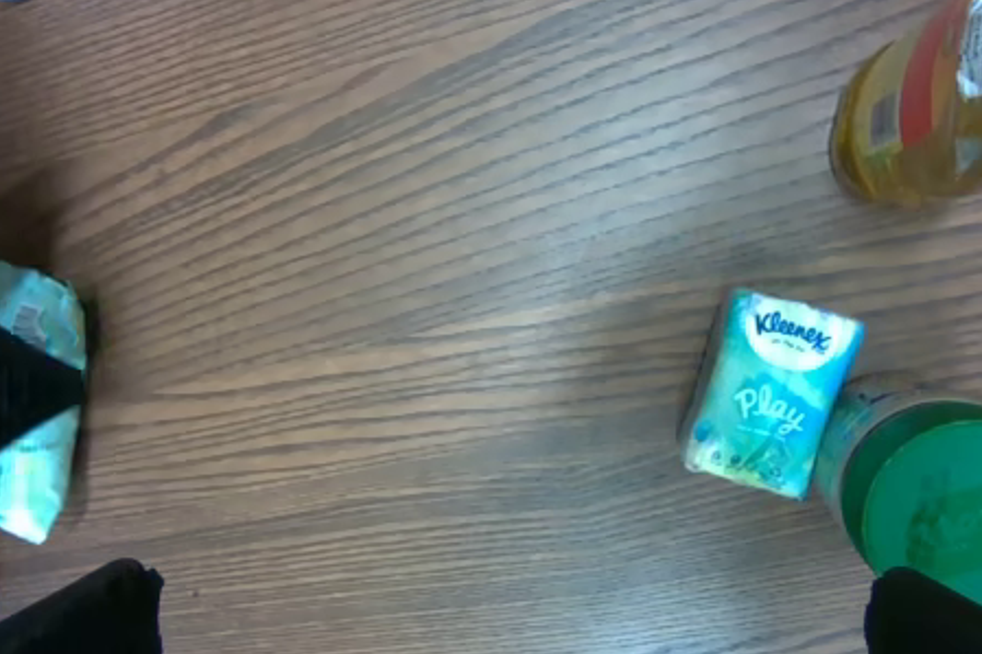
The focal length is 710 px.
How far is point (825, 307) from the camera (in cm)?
29.0
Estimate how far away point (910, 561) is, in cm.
21.7
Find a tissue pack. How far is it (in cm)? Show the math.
Pixel: (775, 394)
Opposite edges: (739, 483), (797, 300)
Span in the image = √((797 - 739)² + (483 - 300)²) = 192 px
True span ≈ 7.5 cm
Depth = focal length · true span / span in the image = 710 · 7.5 / 192 = 27.7 cm
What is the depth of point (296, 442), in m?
0.339
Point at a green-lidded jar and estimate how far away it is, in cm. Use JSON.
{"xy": [963, 506], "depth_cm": 21.4}
